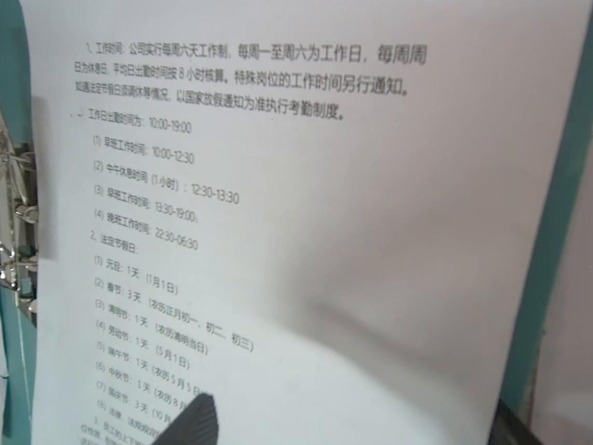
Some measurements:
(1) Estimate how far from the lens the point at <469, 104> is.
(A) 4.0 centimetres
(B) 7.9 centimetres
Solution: B
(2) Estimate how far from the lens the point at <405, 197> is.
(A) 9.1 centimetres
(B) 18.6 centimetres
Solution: A
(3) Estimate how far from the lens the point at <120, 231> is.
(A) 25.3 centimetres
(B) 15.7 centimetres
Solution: B
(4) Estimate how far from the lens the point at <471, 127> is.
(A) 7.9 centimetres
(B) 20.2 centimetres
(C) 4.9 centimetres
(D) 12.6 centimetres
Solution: A
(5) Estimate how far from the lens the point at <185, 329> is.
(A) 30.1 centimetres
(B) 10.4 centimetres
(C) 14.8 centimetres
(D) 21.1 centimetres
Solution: C
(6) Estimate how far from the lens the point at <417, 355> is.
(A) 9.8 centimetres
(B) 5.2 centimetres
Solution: A
